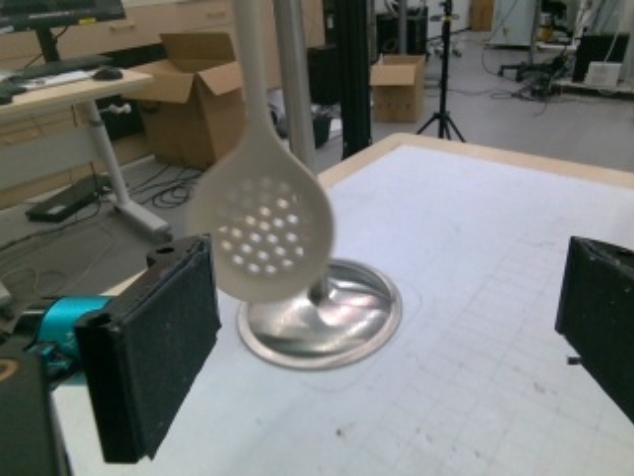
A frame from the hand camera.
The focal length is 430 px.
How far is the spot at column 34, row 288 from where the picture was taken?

approx. 62.3 in

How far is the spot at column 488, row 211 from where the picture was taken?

approx. 20.2 in

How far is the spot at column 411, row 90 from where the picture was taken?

approx. 106.4 in

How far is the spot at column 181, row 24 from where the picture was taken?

approx. 96.6 in

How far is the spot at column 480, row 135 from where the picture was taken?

approx. 99.9 in

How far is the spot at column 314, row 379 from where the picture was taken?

approx. 12.8 in

